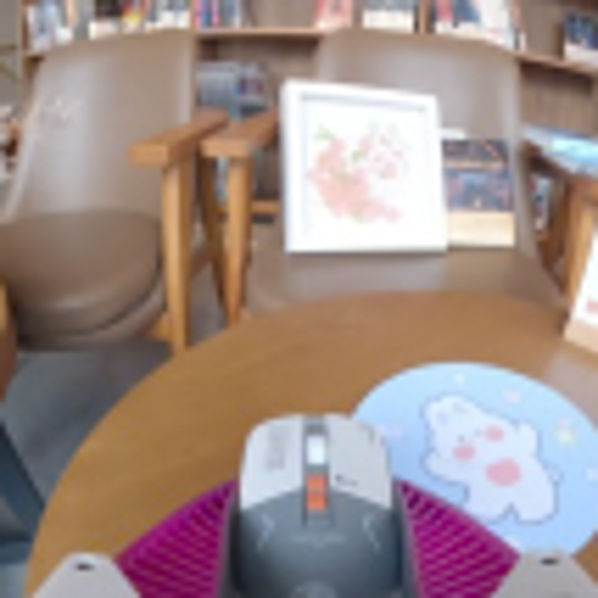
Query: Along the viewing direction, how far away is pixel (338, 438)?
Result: 6.0 in
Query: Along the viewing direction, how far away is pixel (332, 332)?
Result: 17.6 in
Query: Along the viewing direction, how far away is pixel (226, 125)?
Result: 35.7 in
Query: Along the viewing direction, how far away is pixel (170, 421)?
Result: 13.4 in
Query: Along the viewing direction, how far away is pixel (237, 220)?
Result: 31.8 in
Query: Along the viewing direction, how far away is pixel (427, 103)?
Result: 32.5 in
